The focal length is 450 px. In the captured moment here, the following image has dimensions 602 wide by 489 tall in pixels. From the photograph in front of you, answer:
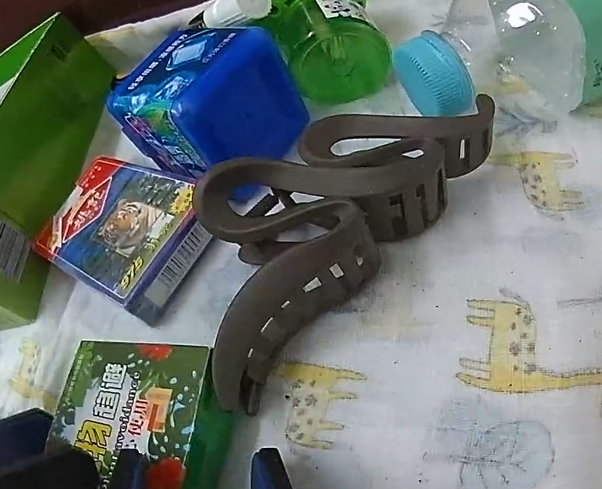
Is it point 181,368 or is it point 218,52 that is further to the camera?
point 218,52

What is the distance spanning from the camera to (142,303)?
0.155 metres

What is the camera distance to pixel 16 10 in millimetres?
250

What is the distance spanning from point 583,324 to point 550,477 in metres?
0.045

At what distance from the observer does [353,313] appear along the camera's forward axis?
0.140 meters

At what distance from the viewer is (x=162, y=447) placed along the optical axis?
0.356ft

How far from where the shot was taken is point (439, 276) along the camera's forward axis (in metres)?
0.139

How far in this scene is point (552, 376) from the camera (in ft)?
0.364

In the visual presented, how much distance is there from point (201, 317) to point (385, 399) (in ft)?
0.236

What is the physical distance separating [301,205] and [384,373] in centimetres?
5.3

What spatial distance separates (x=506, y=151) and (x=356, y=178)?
7.2cm

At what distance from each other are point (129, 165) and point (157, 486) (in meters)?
0.143

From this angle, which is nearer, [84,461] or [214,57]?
[84,461]

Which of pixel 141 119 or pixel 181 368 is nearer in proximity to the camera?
pixel 181 368

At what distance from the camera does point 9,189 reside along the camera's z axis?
187 mm

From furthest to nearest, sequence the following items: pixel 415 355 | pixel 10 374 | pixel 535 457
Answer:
pixel 10 374
pixel 415 355
pixel 535 457

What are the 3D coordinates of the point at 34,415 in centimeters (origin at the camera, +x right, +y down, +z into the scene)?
(-9.1, 5.7, 12.8)

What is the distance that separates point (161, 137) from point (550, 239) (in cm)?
14.0

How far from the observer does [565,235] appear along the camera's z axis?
0.434 feet

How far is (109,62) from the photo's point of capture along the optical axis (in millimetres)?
288

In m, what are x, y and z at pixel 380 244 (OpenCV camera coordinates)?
(0.027, -0.001, 0.152)

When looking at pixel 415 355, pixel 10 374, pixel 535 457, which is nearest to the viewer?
pixel 535 457

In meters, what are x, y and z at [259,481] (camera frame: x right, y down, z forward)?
(-0.009, 0.057, 0.099)
